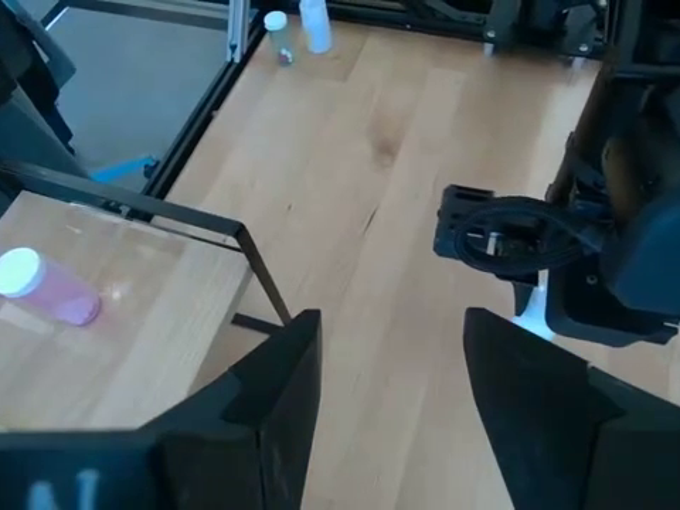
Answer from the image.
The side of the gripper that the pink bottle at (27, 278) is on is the left.
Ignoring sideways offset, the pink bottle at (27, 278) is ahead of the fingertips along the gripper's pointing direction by 12 centimetres.
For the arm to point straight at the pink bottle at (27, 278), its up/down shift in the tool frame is 4 centimetres down.
